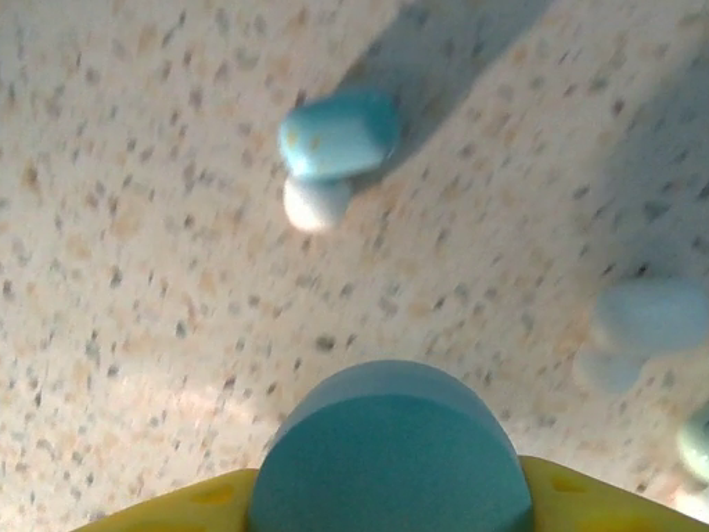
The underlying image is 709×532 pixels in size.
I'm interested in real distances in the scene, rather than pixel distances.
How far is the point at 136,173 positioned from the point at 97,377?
0.150 ft

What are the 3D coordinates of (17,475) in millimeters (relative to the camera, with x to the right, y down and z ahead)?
(-79, 49, 127)

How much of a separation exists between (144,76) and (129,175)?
0.063 ft

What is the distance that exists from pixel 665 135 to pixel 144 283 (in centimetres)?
10.8

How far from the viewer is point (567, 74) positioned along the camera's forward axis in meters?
0.101

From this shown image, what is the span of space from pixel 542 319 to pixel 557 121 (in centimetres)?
3.9

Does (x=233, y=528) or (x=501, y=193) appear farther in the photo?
(x=501, y=193)

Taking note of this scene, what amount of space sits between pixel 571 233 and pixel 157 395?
9.4 cm

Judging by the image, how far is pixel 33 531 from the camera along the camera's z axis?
12.9cm

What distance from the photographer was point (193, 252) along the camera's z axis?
0.113 m

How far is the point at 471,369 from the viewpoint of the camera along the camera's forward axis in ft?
0.370

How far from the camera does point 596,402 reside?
0.367 ft

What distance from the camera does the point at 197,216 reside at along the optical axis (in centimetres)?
11.2

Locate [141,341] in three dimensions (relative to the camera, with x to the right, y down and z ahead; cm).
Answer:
(-4.6, 1.6, 11.8)

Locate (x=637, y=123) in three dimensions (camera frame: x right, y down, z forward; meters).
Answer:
(0.054, -0.027, 0.101)

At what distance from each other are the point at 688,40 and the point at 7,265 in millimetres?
142

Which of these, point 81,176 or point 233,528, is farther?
point 81,176

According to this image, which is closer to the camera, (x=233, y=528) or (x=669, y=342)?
(x=233, y=528)

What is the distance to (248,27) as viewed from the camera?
0.104 metres

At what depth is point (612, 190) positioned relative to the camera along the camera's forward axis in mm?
104

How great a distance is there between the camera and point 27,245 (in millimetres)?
116
